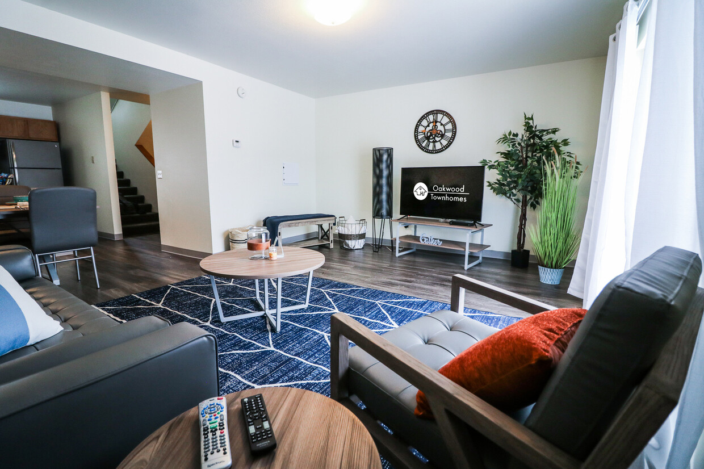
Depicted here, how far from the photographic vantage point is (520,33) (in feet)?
10.2

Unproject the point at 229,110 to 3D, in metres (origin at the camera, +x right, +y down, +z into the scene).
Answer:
(-1.63, -1.64, 4.30)

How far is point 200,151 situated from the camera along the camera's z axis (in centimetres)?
413

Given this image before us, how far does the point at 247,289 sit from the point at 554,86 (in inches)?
166

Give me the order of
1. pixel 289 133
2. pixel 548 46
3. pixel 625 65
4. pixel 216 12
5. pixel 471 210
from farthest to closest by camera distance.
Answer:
pixel 289 133
pixel 471 210
pixel 548 46
pixel 216 12
pixel 625 65

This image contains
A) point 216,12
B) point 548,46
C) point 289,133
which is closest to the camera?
point 216,12

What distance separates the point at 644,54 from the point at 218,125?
13.5 feet

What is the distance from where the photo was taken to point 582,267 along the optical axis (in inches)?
112

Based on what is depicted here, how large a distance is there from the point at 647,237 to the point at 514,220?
3173mm

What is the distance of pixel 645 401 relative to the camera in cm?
50

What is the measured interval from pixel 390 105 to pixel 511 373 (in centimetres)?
488

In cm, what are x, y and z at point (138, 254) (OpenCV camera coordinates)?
(-302, 28, 459)

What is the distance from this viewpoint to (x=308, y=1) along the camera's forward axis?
8.54 ft

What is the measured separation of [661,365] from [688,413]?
0.58 meters

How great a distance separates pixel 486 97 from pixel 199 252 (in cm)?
438

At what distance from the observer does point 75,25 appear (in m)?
2.88

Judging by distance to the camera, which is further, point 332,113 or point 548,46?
point 332,113

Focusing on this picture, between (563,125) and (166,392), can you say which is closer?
(166,392)

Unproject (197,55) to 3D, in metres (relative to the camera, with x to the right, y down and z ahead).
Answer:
(-1.79, -2.07, 3.77)

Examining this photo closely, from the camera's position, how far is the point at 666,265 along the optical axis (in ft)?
2.16

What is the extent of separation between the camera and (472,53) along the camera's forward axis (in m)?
3.61

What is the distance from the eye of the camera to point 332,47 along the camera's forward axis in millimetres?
3496
